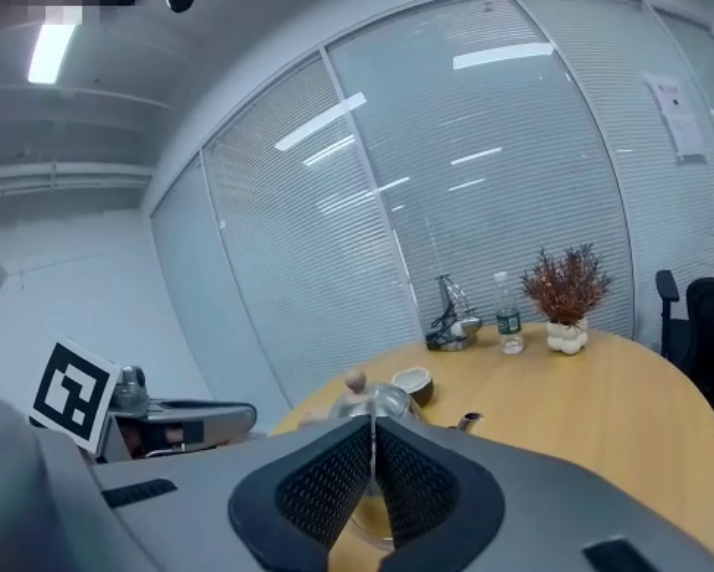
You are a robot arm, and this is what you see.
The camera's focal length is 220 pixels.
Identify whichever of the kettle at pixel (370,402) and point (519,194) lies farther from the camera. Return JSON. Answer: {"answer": "point (519,194)"}
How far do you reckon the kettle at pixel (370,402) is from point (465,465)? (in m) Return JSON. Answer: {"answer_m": 0.170}
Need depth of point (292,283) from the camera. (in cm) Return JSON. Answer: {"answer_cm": 123.5}
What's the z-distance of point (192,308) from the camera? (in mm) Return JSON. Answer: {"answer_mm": 1690}
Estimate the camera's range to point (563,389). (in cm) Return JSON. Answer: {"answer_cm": 30.2}
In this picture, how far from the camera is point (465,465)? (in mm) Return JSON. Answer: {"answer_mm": 53}
